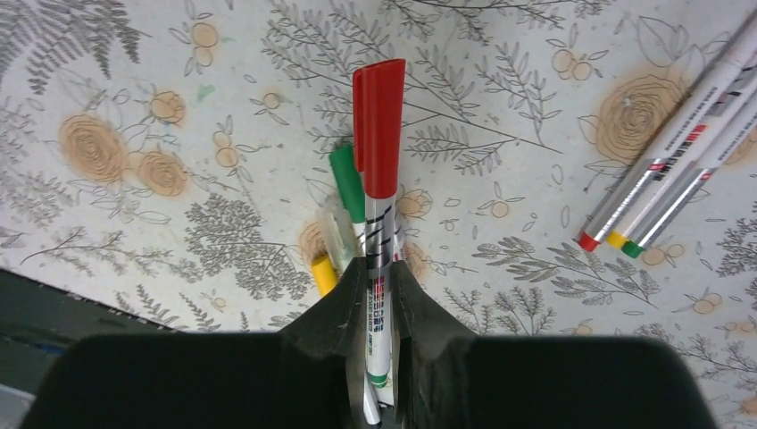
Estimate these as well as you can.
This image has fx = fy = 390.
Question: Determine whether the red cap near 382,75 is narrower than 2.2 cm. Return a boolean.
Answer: true

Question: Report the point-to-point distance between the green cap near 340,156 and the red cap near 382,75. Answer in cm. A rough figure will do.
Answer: approx. 10 cm

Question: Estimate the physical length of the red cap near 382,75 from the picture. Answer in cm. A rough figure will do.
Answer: approx. 4 cm

